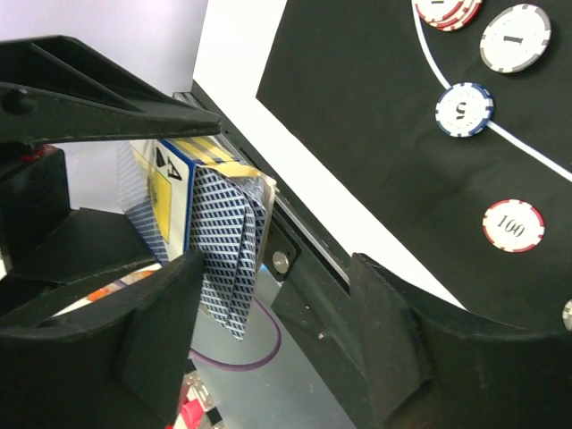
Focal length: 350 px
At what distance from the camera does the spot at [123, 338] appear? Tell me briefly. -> The camera is separated from the spot at [123, 338] by 7.3 centimetres.
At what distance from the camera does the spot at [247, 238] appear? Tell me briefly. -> The camera is separated from the spot at [247, 238] by 12.4 centimetres.
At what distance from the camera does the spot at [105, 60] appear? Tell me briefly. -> The camera is separated from the spot at [105, 60] by 15.9 centimetres.
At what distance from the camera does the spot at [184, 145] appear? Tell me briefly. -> The camera is separated from the spot at [184, 145] by 14.5 centimetres.
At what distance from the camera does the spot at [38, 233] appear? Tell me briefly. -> The camera is separated from the spot at [38, 233] by 17.5 centimetres.
